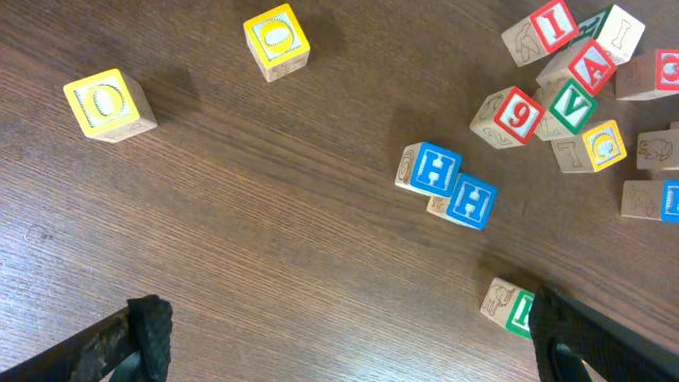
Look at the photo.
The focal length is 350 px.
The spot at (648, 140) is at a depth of 28cm.
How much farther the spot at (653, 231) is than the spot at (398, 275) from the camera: 4cm.
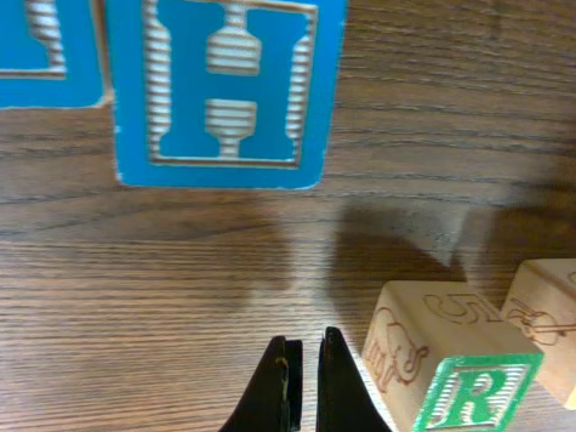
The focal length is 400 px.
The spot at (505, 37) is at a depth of 9cm.
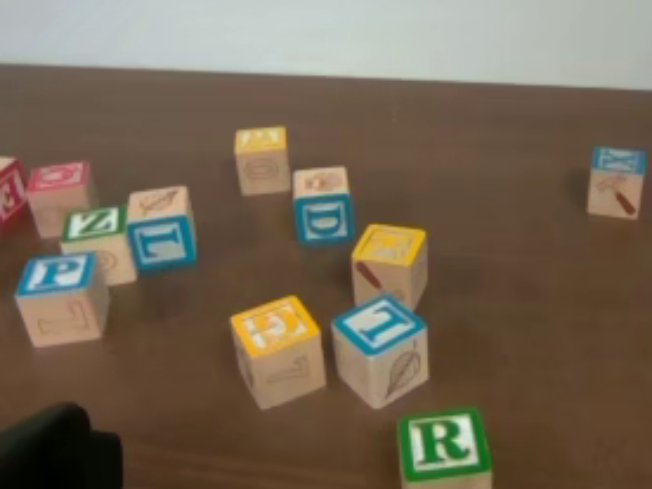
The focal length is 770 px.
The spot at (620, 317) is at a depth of 36cm.
